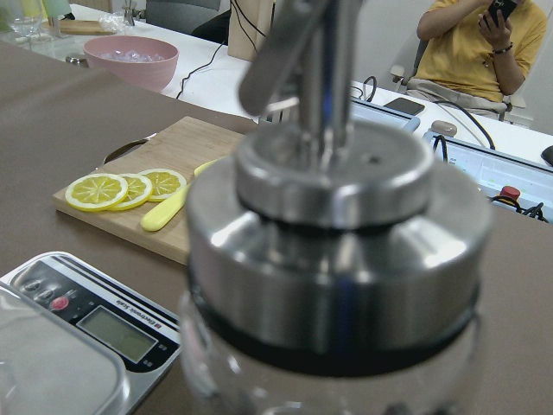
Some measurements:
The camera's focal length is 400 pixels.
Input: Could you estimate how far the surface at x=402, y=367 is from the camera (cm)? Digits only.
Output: 21.8
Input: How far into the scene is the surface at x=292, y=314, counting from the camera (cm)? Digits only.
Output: 18.7
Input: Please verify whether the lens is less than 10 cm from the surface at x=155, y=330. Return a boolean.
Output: false
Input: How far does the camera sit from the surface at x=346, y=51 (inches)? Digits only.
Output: 7.1
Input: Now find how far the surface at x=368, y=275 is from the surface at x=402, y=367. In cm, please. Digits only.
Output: 6.7
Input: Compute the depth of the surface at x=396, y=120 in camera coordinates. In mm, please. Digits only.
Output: 896
